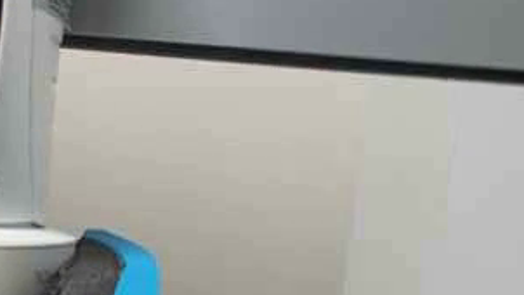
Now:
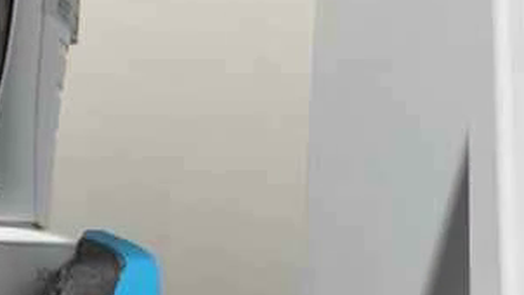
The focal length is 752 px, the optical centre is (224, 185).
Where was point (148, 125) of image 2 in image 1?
[198, 99]
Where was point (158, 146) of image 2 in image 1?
[208, 122]
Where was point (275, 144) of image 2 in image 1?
[335, 130]
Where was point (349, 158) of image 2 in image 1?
[394, 271]
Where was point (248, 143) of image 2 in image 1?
[307, 125]
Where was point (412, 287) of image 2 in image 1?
out of view
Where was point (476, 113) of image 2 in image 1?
out of view
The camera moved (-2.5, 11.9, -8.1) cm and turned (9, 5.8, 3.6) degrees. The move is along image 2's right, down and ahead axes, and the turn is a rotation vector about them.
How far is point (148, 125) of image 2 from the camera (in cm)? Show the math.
In image 1: (198, 99)
Lens distortion: small
With the camera's turn undone = (198, 99) rotated by (-9, -5.8, -3.6) degrees = (120, 222)
Parallax in y = 222 − 125 = 97 px
Pixels from centre = 222 − 185 = 37 px
Depth = (focal length × move down − pixels from centre × move ahead) / parallax = (752 × 11.9 − 37 × (-8.1)) / 97 = (8948.8 − (-299.7)) / 97 = 9248.5 / 97 = 95.3 cm
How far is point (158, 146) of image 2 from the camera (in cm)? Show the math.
In image 1: (208, 122)
Lens distortion: small
With the camera's turn undone = (208, 122) rotated by (-9, -5.8, -3.6) degrees = (131, 244)
Parallax in y = 244 − 146 = 98 px
Pixels from centre = 244 − 185 = 59 px
Depth = (focal length × move down − pixels from centre × move ahead) / parallax = (752 × 11.9 − 59 × (-8.1)) / 98 = (8948.8 − (-477.9)) / 98 = 9426.7 / 98 = 96.2 cm
